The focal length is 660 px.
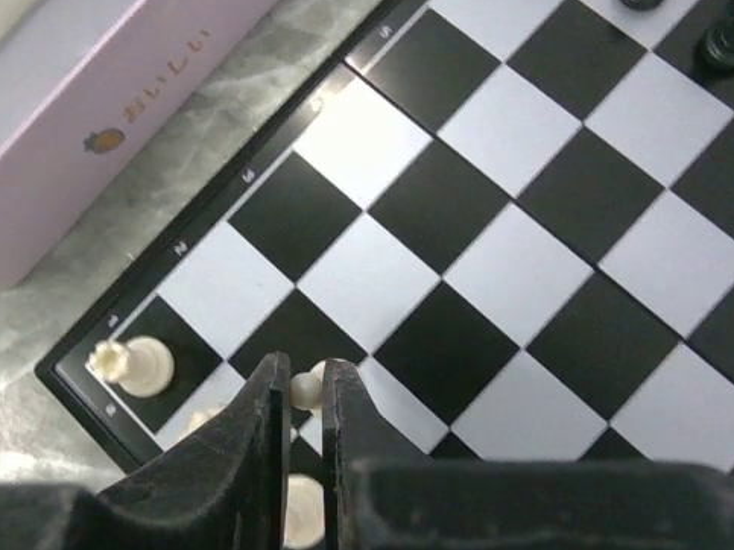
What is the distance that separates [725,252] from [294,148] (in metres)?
0.13

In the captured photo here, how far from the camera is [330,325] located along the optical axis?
20.1 cm

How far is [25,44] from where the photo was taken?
0.25 m

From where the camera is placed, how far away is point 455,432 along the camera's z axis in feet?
0.63

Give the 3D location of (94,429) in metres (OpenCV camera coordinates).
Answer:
(-0.086, 0.049, 0.203)

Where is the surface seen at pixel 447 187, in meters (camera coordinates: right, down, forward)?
(0.025, -0.027, 0.207)

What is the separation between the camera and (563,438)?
190 millimetres

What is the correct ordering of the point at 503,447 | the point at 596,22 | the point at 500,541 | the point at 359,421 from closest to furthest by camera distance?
1. the point at 500,541
2. the point at 359,421
3. the point at 503,447
4. the point at 596,22

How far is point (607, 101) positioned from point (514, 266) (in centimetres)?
6.0

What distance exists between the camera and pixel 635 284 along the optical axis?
0.644ft

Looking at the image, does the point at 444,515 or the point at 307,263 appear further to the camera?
the point at 307,263

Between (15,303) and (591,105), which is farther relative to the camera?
(15,303)

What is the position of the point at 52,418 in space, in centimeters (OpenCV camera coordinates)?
(-10.8, 4.9, 21.9)

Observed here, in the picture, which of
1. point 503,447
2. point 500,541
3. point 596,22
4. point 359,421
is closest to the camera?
point 500,541

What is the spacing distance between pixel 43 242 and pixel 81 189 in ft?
0.08

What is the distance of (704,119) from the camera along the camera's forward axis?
204 mm

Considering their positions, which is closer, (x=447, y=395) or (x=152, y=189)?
(x=447, y=395)

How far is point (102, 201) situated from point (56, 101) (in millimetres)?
52

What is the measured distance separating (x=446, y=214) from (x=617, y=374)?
0.224 ft

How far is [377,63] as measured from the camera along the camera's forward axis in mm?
217

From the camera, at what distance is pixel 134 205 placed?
0.23m

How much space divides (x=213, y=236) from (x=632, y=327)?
0.427ft

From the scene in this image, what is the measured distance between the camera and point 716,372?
190mm
